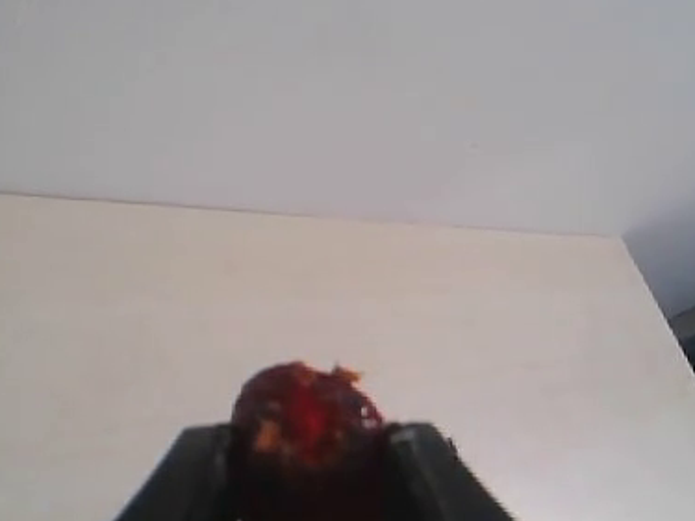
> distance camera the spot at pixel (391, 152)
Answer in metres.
0.478 m
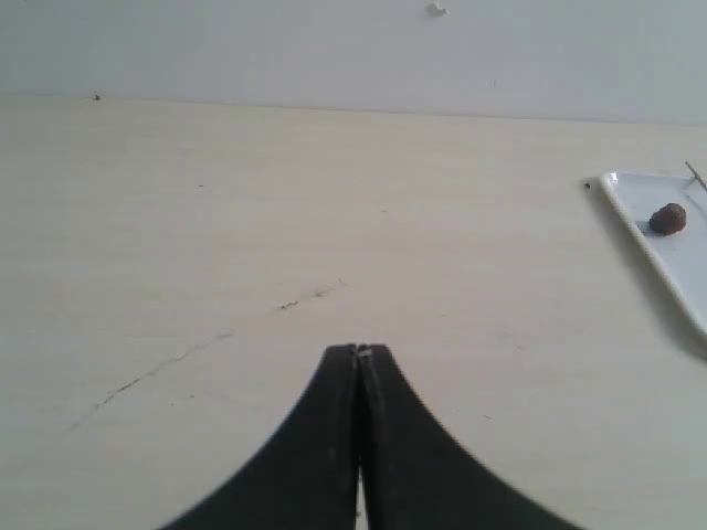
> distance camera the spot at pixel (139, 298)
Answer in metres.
0.374 m
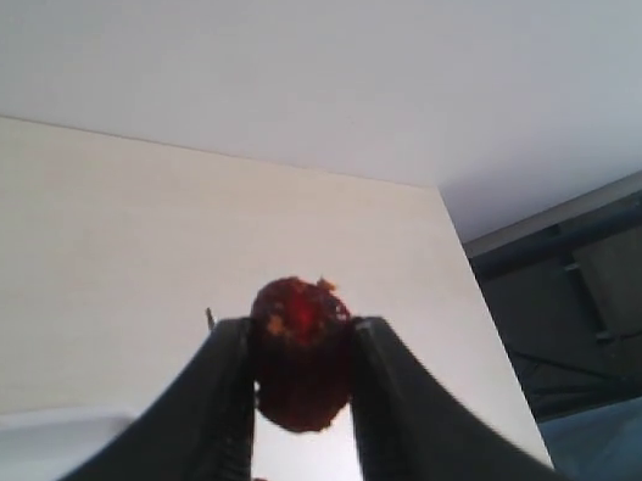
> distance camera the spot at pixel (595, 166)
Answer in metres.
1.024 m
